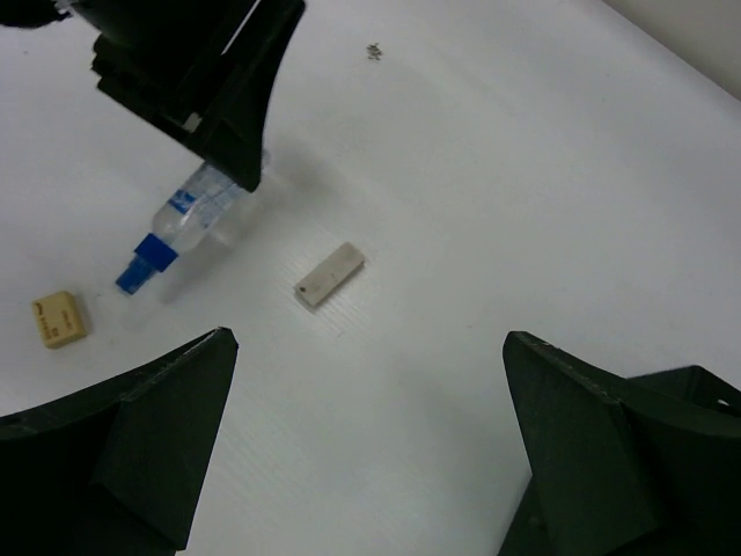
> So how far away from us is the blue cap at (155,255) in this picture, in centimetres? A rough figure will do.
Approx. 28 cm.
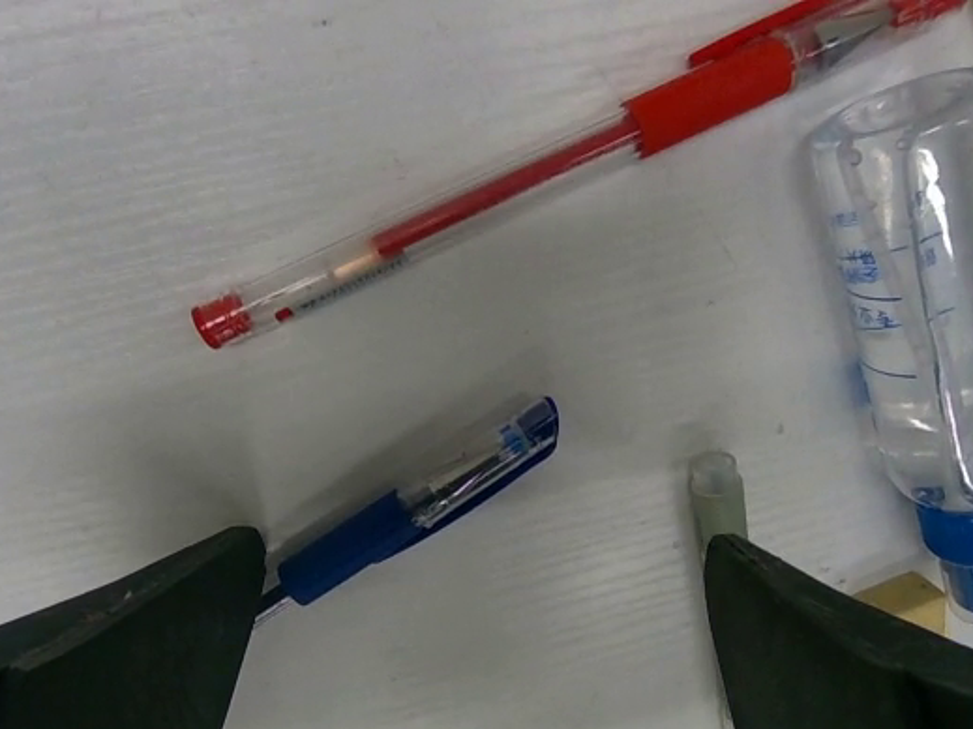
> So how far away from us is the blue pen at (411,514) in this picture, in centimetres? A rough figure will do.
Approx. 15 cm.
